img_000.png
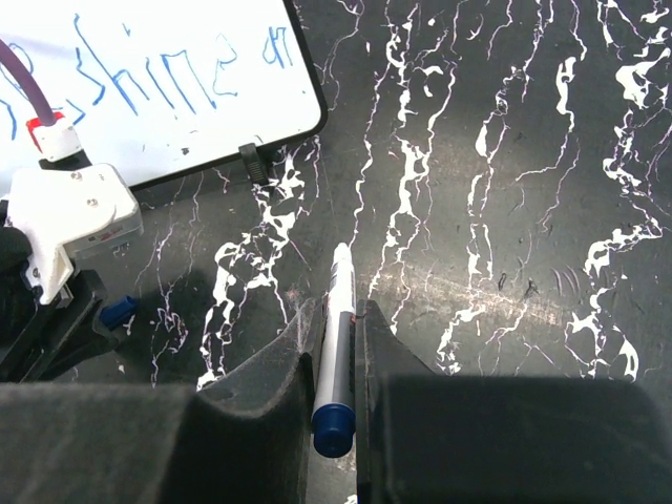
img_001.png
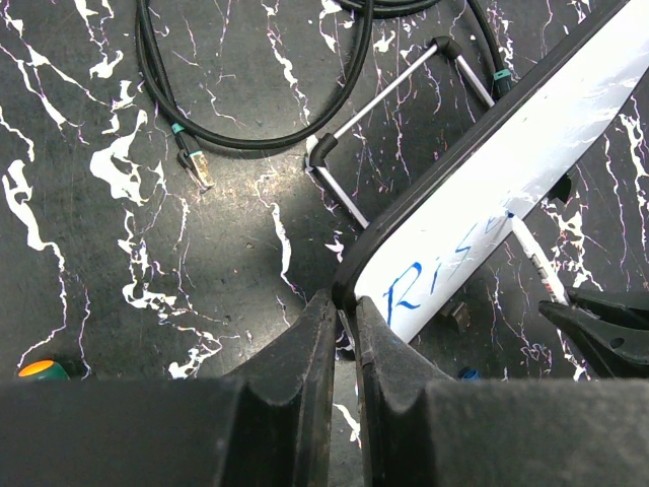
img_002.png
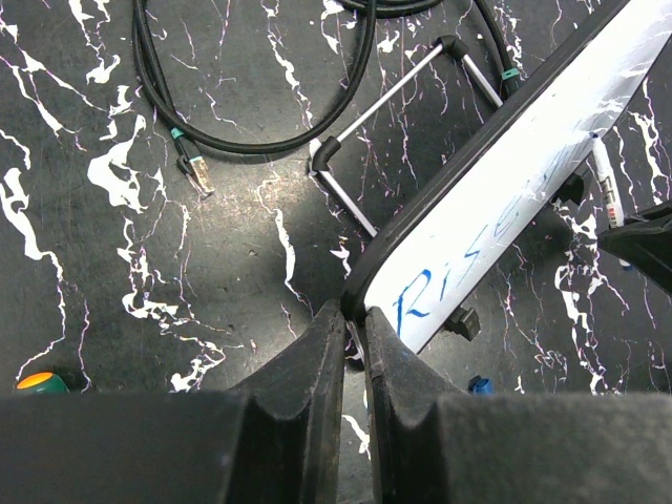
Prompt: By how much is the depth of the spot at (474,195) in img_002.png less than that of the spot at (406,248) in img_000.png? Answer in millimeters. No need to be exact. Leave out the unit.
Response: 205

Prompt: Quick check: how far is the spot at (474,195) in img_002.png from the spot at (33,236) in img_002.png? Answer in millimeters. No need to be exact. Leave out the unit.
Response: 247

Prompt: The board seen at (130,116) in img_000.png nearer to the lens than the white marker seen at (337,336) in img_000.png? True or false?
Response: false

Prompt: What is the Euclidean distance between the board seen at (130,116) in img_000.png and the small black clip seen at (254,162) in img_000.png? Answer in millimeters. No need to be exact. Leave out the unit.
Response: 94

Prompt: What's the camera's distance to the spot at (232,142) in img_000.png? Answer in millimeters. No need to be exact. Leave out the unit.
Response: 361

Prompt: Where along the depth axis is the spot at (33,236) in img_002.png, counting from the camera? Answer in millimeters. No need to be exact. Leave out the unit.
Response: 265

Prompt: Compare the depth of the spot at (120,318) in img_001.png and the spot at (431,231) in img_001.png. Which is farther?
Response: spot at (120,318) in img_001.png

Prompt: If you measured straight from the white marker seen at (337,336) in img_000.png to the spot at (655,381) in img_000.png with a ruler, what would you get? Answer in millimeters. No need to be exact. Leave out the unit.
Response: 289

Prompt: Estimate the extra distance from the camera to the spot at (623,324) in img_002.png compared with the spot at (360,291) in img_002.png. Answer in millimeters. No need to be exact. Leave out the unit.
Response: 268

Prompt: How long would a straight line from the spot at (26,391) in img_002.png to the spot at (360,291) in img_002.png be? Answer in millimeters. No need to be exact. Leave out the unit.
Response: 216

